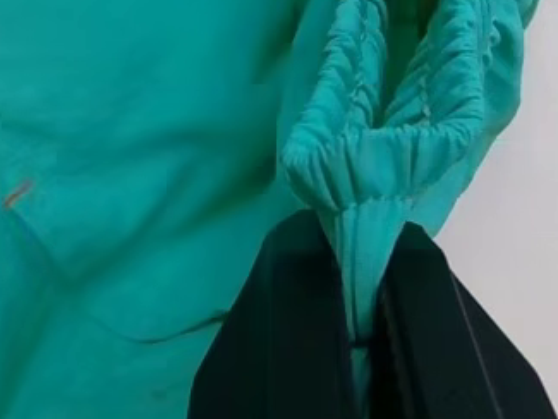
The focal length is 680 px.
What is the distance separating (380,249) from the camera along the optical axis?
0.245 ft

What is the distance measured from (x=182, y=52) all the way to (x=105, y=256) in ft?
0.193

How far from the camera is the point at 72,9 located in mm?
177

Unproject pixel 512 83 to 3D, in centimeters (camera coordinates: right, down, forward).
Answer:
(4.2, -2.3, 12.0)

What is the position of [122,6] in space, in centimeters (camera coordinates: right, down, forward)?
(-4.2, -5.5, 18.1)

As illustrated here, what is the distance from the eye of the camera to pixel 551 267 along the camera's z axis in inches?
10.96

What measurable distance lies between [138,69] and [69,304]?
0.207ft

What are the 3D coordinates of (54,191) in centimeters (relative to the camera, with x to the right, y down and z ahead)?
(-5.4, -0.4, 16.3)

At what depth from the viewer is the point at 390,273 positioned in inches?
2.94

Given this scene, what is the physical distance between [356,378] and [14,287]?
10.5 centimetres

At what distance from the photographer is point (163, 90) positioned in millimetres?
178

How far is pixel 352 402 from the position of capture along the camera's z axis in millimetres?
63

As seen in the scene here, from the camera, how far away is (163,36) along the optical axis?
18.1cm

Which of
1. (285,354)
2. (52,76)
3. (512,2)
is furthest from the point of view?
(52,76)

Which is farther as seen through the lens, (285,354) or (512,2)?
(512,2)

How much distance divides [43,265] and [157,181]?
0.111ft

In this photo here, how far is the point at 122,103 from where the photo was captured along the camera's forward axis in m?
0.174

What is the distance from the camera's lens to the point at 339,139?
0.242ft

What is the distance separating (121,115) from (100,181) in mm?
18

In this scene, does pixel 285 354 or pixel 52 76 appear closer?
pixel 285 354

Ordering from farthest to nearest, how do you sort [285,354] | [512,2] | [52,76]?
[52,76], [512,2], [285,354]
